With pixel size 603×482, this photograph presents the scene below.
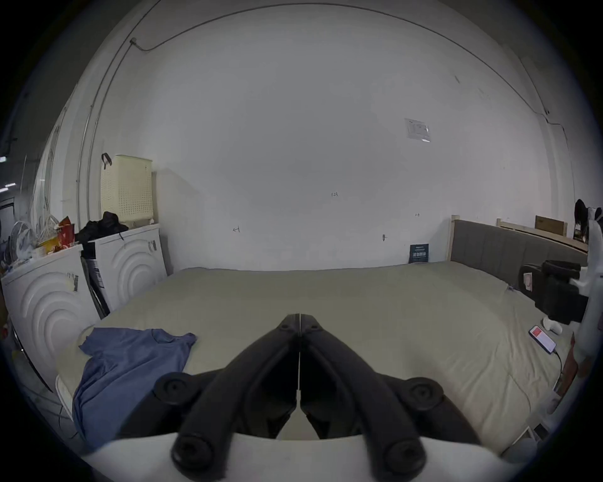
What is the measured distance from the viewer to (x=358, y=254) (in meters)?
1.14

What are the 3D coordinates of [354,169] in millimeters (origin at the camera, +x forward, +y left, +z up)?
(1034, -329, 456)

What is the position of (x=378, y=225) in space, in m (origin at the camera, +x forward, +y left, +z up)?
(1.102, -0.501, 0.106)

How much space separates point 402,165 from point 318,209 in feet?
2.18

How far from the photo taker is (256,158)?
1027 mm

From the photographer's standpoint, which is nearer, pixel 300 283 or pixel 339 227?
pixel 300 283

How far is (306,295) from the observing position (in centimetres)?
76.8

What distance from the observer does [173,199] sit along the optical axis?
42.75 inches

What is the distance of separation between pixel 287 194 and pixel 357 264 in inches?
25.39

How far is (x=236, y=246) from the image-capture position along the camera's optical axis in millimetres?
1143

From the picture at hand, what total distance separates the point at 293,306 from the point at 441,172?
1383mm

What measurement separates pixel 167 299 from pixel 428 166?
1798 mm

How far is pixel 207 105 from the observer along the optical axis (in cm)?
93.0

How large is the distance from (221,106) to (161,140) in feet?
1.89

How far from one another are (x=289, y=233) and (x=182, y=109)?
131.6cm

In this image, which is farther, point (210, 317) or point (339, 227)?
point (339, 227)

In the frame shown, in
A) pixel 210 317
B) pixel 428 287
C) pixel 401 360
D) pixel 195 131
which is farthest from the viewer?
pixel 195 131

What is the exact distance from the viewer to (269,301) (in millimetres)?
723

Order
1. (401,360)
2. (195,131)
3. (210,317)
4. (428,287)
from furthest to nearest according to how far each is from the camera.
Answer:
1. (195,131)
2. (428,287)
3. (210,317)
4. (401,360)

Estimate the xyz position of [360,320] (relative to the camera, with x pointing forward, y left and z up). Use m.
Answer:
(0.561, -0.204, -0.274)

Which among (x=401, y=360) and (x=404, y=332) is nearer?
(x=401, y=360)

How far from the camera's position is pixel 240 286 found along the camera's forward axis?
879 mm

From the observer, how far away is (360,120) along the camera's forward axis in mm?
961
